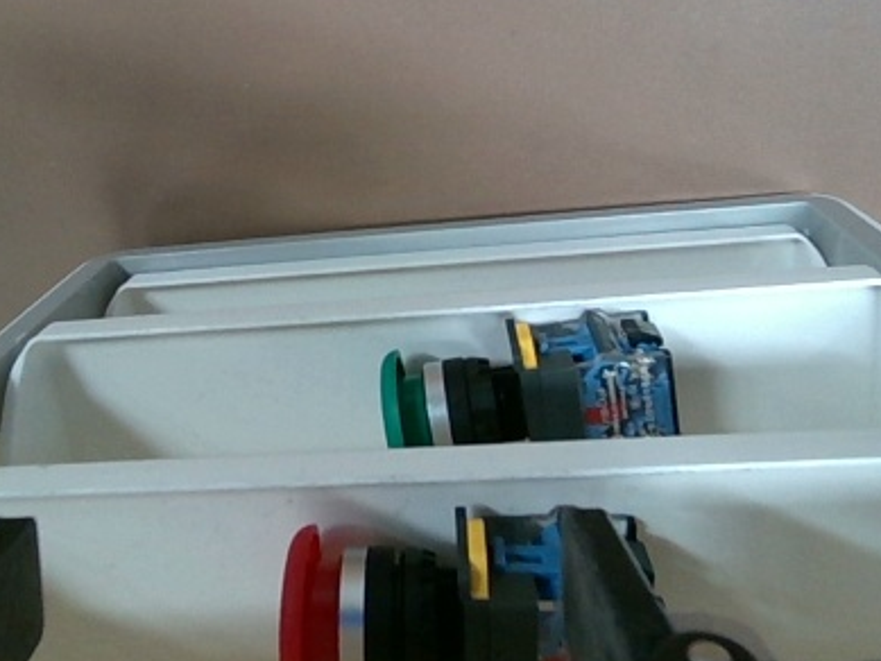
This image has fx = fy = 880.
Prompt: To get my fingers lined up with the green-capped button at pixel (524, 397), which way and how far do I move sideways? Measure in inches. Tell me briefly.
Response: Should be 2.1 inches to the right.

Prompt: Which way in the onboard image, up or down, gets the tool pointing at the red-capped button at pixel (408, 598)? Tell me briefly.
Response: I'd say down.

Prompt: If I want the fingers aimed exactly at the drawer tray at pixel (150, 555), how do I shift them without going forward? Measure in inches. Tell me briefly.
Response: Slide 1.5 inches to the left and 1.0 inches down.

Prompt: Align with the red-capped button at pixel (408, 598): left or right? Tell me briefly.
Response: My answer: right.

Prompt: Along the gripper's pointing direction, how far is the fingertip plane from the green-capped button at pixel (524, 397)? Measure in inches. Tell me briefly.
Response: About 2.4 inches.

